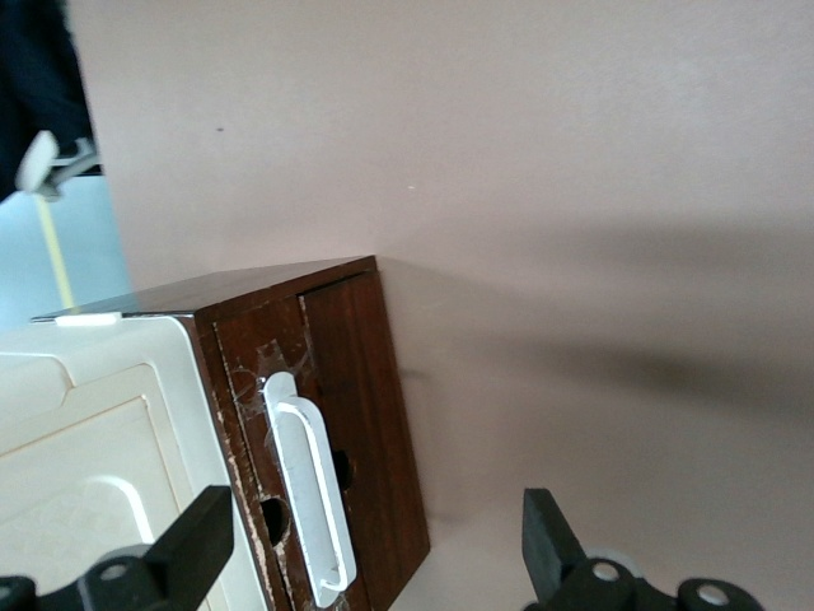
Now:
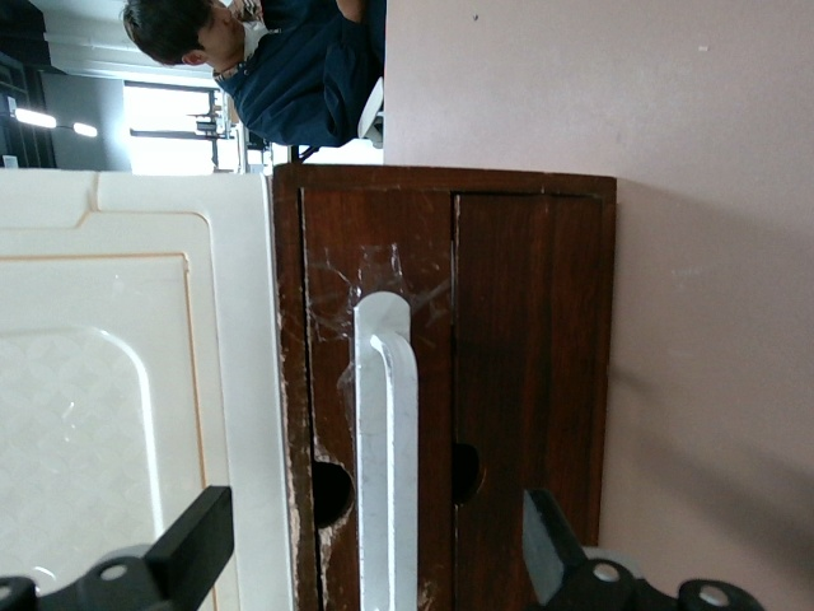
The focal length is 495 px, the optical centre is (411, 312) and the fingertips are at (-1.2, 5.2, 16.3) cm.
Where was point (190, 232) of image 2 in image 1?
[142, 378]
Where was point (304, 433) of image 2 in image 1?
[252, 486]
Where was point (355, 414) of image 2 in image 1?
[279, 459]
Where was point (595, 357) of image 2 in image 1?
[390, 366]
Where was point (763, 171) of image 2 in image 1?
[457, 252]
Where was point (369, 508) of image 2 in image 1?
[302, 516]
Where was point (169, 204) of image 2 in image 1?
[123, 363]
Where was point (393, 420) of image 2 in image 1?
[317, 449]
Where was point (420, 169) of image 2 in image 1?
[276, 287]
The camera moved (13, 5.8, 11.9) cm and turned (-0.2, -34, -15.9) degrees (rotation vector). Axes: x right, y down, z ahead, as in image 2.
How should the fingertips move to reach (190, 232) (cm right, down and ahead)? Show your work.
Match in image 1: (142, 378)
Lens distortion: small
With the camera's turn undone = (142, 378) rotated by (0.2, 34, 15.9) degrees = (449, 340)
Shift in x = 449 - 190 = 259 px
Pixels from centre = 449 - 411 = 38 px
Depth = (focal length * move right - pixels from centre * move ahead) / shift = (495 * 13 - 38 * 11.9) / 259 = (6435 - 452.2) / 259 = 5982.8 / 259 = 23.1 cm
Right of the camera = (x - centre x) * depth / focal length = (190 - 411) * 23.1 / 495 = -10.3 cm
Down from the camera = (y - centre y) * depth / focal length = (232 - 312) * 23.1 / 495 = -3.7 cm
Offset = (right, down, depth) - fingertips = (-10.3, -3.7, 23.1) - (-1.2, 5.2, 16.3) = (-9.1, -8.9, 6.8) cm
Between the fingers? no
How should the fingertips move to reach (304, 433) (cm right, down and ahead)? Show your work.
Match in image 1: (252, 486)
Lens distortion: small
With the camera's turn undone = (252, 486) rotated by (0.2, 34, 15.9) degrees = (510, 470)
Shift in x = 510 - 304 = 206 px
Pixels from centre = 510 - 411 = 99 px
Depth = (focal length * move right - pixels from centre * move ahead) / shift = (495 * 13 - 99 * 11.9) / 206 = (6435 - 1178.1) / 206 = 5256.9 / 206 = 25.5 cm
Right of the camera = (x - centre x) * depth / focal length = (304 - 411) * 25.5 / 495 = -5.5 cm
Down from the camera = (y - centre y) * depth / focal length = (433 - 312) * 25.5 / 495 = 6.2 cm
Offset = (right, down, depth) - fingertips = (-5.5, 6.2, 25.5) - (-1.2, 5.2, 16.3) = (-4.3, 1.0, 9.2) cm
Between the fingers? no
